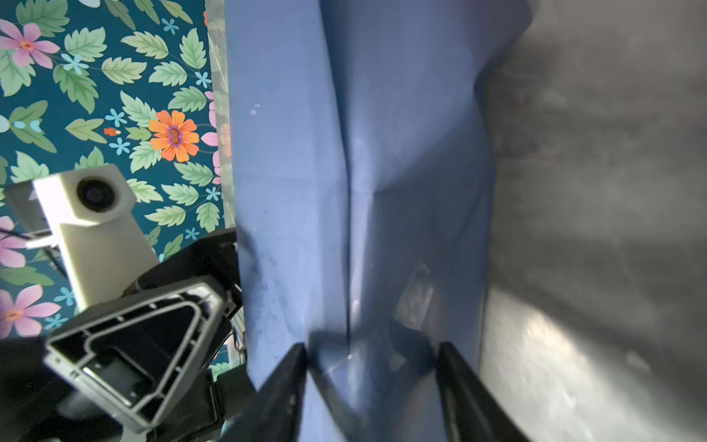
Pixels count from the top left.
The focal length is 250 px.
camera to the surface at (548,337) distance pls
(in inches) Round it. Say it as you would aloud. four inches
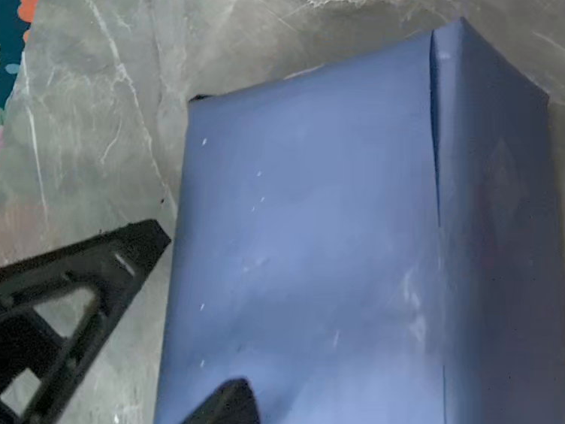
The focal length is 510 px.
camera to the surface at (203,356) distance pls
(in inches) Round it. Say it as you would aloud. eight inches
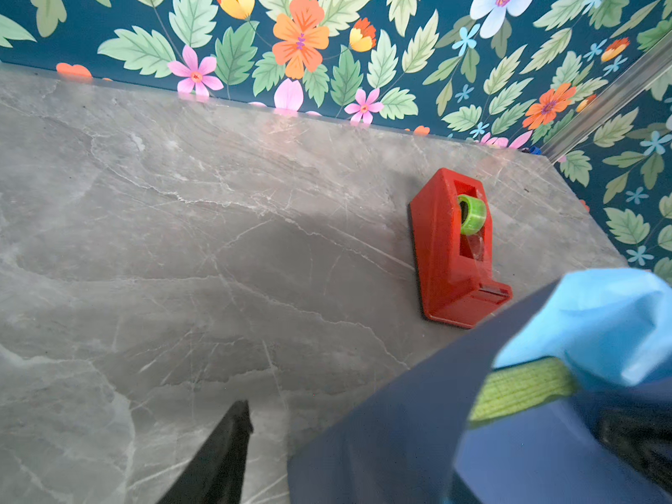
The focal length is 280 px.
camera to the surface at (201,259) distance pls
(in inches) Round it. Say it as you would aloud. ten inches
